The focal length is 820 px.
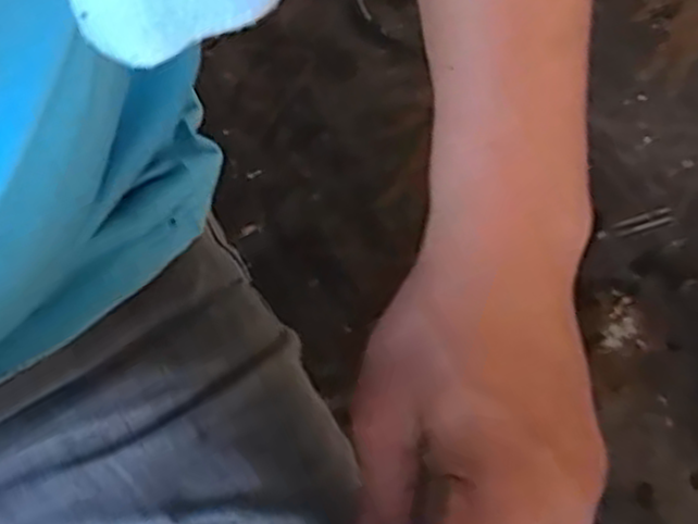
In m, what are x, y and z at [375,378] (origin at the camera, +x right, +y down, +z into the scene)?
(0.007, 0.037, 0.277)

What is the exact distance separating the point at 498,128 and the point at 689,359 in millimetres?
297

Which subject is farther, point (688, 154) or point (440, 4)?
point (688, 154)

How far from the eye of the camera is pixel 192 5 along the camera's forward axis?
0.129m

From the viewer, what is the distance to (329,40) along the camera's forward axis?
0.549 metres

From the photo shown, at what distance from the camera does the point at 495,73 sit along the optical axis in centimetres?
26.8

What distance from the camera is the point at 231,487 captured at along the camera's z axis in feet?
1.050

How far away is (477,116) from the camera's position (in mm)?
269

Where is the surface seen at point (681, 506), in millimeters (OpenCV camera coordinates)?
(172, 125, 479)

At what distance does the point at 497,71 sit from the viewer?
267 mm

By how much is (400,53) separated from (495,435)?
1.171ft

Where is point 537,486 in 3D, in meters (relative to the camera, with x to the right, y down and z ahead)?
(0.051, 0.062, 0.250)

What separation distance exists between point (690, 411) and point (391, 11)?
0.306 m

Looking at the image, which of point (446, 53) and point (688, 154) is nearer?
point (446, 53)

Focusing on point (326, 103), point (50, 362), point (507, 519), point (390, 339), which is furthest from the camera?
point (326, 103)

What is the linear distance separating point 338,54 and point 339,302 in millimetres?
171

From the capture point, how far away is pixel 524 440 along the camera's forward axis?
10.00 inches

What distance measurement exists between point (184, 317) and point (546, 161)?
0.516 ft

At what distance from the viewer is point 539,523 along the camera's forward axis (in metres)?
0.251

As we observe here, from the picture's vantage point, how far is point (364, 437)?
0.917 ft

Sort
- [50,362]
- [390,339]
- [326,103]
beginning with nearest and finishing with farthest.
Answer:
[390,339]
[50,362]
[326,103]

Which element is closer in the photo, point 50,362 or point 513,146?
point 513,146
